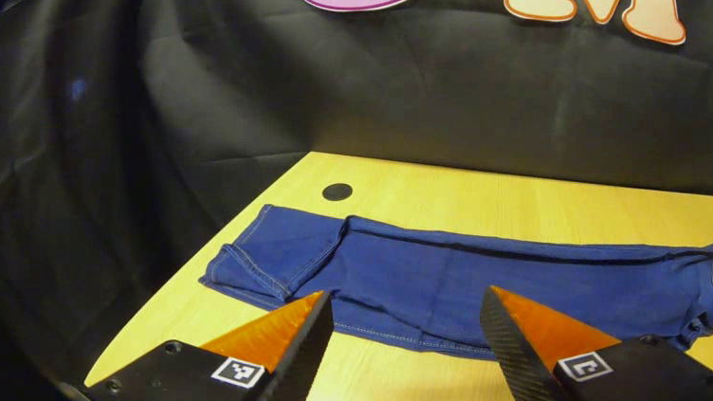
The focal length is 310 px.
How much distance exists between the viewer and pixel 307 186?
56.8 centimetres

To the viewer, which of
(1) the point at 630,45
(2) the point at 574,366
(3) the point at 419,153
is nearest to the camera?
(2) the point at 574,366

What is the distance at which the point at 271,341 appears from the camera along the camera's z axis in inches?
4.11

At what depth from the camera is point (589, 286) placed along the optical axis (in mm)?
288

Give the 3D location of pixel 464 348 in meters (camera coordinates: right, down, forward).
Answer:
(0.104, 0.180, 0.271)

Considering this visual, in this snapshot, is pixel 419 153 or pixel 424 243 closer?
pixel 424 243

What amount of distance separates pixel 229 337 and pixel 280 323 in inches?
0.96

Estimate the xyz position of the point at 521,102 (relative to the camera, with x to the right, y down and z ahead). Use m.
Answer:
(0.265, -0.178, 0.413)

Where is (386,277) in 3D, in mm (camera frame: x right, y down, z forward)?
(35, 111, 372)

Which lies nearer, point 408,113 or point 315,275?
point 315,275

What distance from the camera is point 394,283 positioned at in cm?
36.2

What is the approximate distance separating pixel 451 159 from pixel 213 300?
18.87 inches

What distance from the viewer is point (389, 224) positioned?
464 millimetres

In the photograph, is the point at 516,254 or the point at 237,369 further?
the point at 516,254

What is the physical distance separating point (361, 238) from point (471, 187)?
237 mm

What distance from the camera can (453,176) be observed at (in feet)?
1.816

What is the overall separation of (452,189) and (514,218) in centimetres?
12.9

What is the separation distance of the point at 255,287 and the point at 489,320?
1.045 feet

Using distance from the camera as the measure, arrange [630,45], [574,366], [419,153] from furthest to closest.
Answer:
[419,153], [630,45], [574,366]

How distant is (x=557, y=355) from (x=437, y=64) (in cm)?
46.6

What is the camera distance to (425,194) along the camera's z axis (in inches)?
20.33

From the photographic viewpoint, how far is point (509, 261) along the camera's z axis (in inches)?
14.03

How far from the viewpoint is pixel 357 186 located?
21.92 inches
